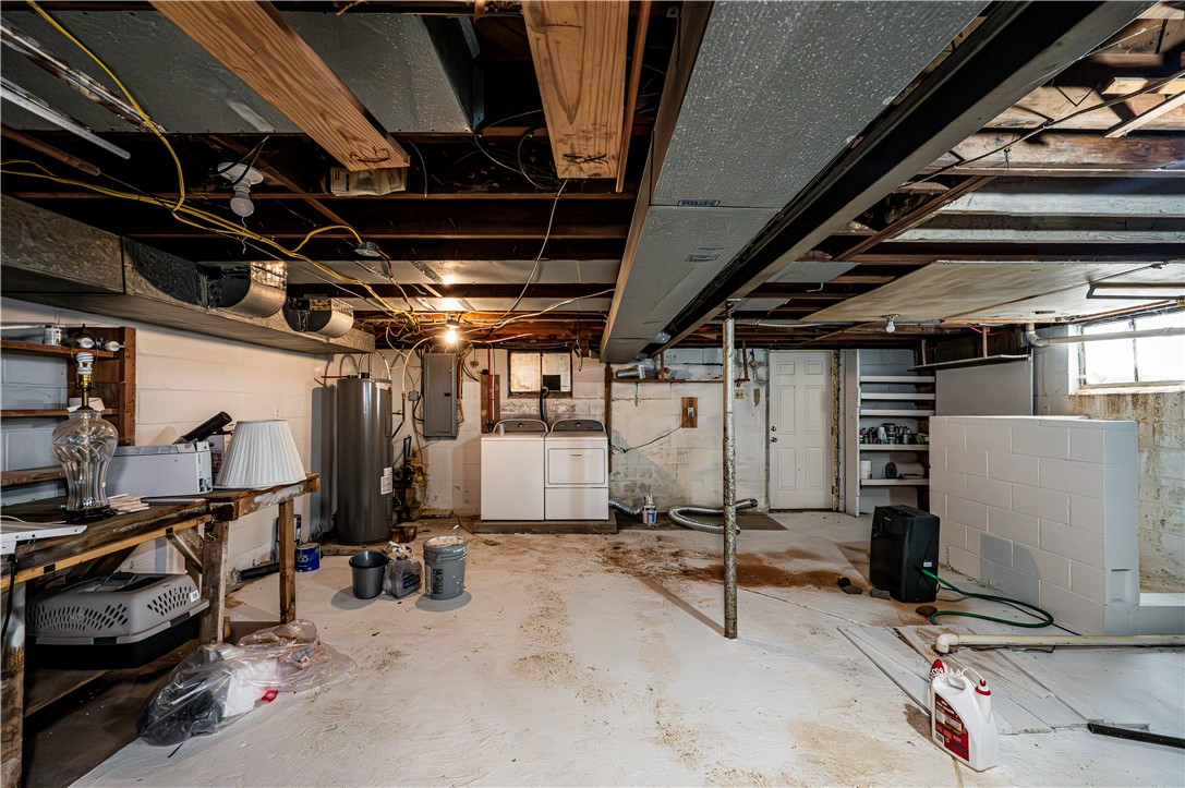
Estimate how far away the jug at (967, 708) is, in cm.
182.8
